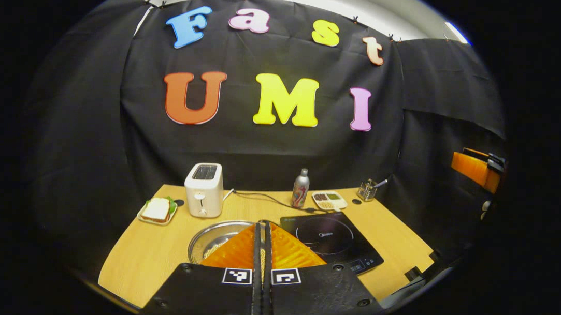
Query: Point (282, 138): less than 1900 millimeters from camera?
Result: yes
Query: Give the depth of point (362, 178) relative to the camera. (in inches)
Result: roughly 38.1 inches
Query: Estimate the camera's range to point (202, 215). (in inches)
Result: roughly 19.2 inches
